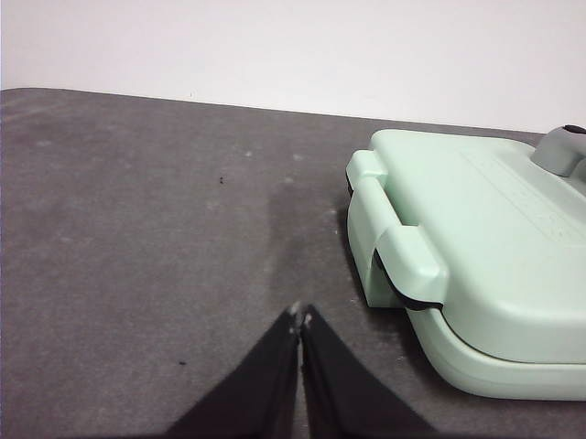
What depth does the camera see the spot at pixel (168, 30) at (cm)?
62.5
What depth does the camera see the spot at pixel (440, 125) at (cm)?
72.9
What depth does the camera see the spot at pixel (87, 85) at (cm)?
65.8
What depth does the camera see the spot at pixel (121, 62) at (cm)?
64.4
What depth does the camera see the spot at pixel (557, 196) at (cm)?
30.6
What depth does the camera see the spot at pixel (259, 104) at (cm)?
69.7
